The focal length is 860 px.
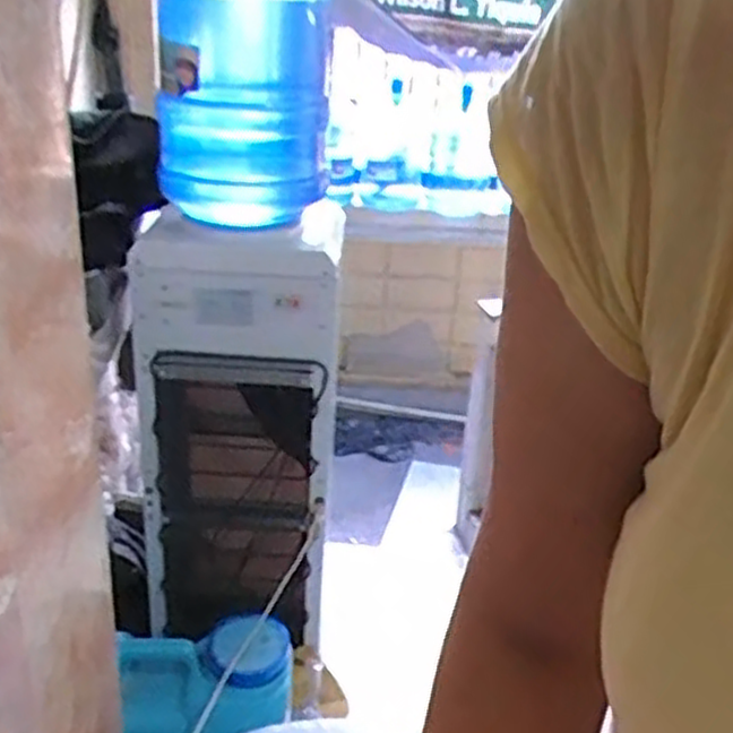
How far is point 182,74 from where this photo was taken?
3.903ft

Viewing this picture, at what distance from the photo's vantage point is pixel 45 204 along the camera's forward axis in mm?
771

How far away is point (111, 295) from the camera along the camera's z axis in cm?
136.5

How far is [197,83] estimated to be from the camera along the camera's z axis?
1.147 meters

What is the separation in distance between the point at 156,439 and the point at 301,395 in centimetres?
25.8

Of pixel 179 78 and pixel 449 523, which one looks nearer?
pixel 179 78

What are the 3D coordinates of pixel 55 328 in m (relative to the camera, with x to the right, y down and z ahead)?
(-0.289, -0.035, 0.797)

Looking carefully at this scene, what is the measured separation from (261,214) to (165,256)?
0.178m

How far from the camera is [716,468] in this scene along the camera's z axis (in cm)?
23.0

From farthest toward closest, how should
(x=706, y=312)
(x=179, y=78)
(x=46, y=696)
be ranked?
1. (x=179, y=78)
2. (x=46, y=696)
3. (x=706, y=312)

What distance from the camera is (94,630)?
0.994 meters

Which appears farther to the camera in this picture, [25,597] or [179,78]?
[179,78]

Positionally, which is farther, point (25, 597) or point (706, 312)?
point (25, 597)

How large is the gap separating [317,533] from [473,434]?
1.340 metres

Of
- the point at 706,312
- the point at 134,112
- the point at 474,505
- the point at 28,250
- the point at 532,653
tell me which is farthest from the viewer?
the point at 474,505

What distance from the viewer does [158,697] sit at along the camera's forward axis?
4.121 ft

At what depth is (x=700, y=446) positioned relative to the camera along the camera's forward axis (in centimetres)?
23.9

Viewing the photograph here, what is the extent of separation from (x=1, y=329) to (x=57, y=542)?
259 mm

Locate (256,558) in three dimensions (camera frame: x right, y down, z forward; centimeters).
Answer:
(-21.5, 37.3, 167.5)

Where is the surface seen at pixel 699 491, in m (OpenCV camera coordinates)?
(0.090, 0.034, 0.234)

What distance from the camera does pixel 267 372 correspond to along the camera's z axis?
1.321 meters

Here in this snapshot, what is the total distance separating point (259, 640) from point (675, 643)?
1.073 meters

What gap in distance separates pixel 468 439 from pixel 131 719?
166.3cm
